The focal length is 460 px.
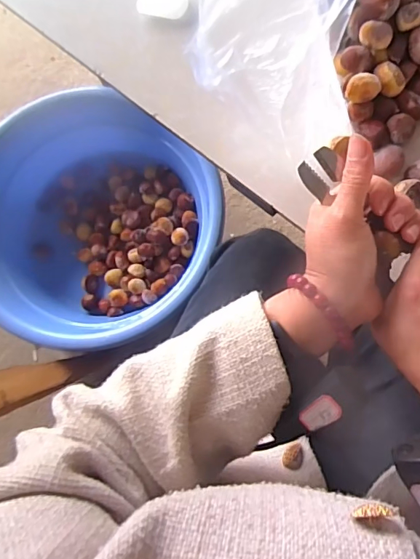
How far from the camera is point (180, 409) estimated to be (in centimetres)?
30.7

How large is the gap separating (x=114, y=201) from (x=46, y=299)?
0.567 feet

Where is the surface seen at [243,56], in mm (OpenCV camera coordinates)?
(29, -189, 373)

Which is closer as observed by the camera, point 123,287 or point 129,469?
point 129,469

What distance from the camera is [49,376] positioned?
0.571 metres

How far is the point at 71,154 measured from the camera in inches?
28.16

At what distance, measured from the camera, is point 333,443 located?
512mm

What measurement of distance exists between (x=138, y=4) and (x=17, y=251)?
37.3 centimetres

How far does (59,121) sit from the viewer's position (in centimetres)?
67.6

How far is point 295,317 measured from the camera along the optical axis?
0.311 m

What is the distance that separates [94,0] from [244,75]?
0.192m

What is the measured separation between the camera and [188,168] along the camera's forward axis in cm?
66.1

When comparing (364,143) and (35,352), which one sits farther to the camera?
(35,352)

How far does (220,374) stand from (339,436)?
26.4cm

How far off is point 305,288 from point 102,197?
19.36 inches

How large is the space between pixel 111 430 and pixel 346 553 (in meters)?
0.166

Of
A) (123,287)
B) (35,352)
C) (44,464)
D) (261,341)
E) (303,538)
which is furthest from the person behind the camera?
(35,352)

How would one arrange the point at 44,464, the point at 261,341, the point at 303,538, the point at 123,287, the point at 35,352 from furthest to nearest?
the point at 35,352 → the point at 123,287 → the point at 261,341 → the point at 44,464 → the point at 303,538

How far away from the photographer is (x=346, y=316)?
0.310 metres

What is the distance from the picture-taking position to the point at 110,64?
0.445 m

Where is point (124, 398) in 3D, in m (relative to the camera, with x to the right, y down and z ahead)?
(-0.055, 0.077, 0.322)

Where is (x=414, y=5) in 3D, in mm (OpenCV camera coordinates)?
(172, -231, 355)

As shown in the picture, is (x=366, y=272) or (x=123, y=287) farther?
(x=123, y=287)
